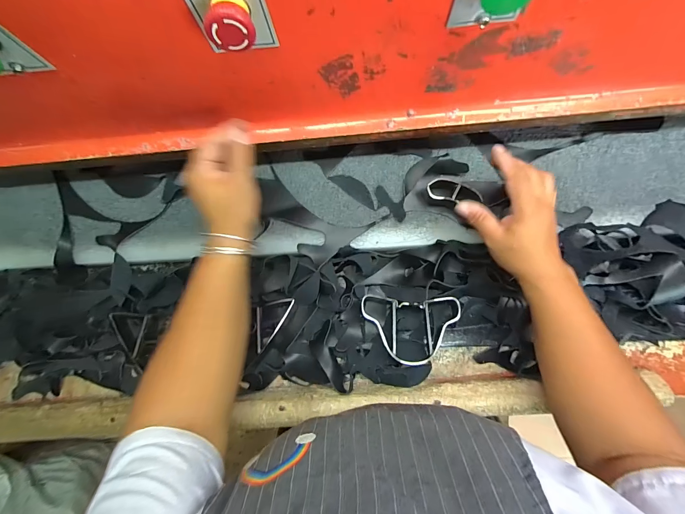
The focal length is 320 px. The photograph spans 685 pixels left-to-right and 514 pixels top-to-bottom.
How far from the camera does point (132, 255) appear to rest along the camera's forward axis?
0.474 m

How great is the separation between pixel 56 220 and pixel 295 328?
0.396 meters

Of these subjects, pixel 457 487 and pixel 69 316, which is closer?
pixel 457 487

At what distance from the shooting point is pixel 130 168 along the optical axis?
46.7cm

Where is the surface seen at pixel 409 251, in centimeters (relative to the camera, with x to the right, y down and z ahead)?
(9.8, -0.8, 46.7)

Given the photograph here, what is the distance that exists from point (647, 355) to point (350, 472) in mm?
461

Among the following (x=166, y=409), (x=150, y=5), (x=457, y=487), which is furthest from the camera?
(x=166, y=409)

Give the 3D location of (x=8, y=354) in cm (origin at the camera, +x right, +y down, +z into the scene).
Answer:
(-45.7, 13.3, 43.6)

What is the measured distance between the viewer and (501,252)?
36.0cm

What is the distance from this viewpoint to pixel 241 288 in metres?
0.354

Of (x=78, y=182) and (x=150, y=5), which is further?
(x=78, y=182)

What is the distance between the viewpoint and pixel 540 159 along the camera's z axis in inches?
18.32

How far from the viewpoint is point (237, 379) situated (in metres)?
0.355

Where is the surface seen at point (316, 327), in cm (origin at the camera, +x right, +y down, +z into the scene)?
(-3.8, 10.4, 46.8)

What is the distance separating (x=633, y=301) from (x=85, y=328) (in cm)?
75.7

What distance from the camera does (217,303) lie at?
319mm

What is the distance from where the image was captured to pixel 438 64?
0.332 m

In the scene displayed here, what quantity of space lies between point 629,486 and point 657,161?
435mm

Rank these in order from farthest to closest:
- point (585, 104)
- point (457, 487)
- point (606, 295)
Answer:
point (606, 295) > point (585, 104) > point (457, 487)

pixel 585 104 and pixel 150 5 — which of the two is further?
pixel 585 104

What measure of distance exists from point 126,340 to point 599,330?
1.891ft

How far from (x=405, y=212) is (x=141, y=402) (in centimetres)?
37.9

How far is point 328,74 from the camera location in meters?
0.336
